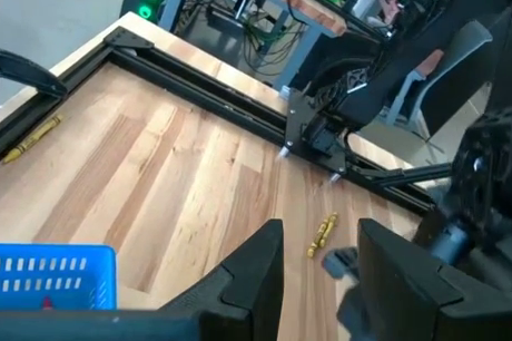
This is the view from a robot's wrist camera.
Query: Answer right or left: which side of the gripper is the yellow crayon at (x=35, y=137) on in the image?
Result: left
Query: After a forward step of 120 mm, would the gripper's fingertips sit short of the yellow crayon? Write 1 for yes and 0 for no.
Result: 1
